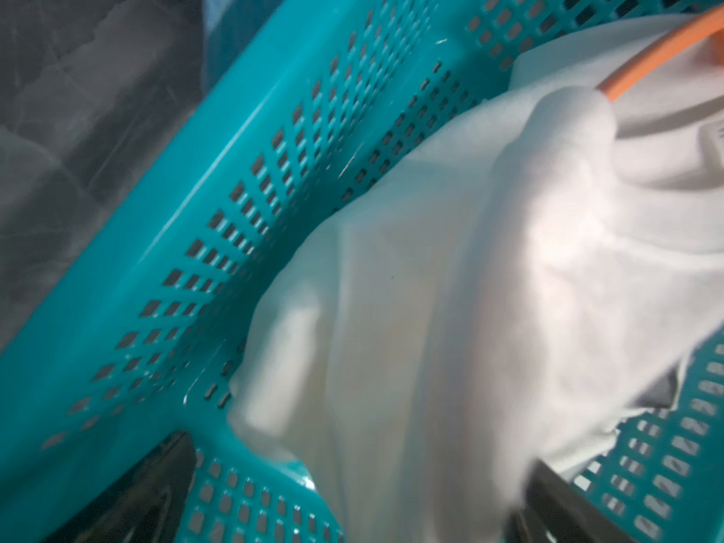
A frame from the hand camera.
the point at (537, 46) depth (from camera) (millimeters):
185
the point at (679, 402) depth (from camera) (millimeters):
173
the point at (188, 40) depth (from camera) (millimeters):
166
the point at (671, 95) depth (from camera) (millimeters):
116
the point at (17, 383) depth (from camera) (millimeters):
64
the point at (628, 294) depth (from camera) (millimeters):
95
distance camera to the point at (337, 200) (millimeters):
187
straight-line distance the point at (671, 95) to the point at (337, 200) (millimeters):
147
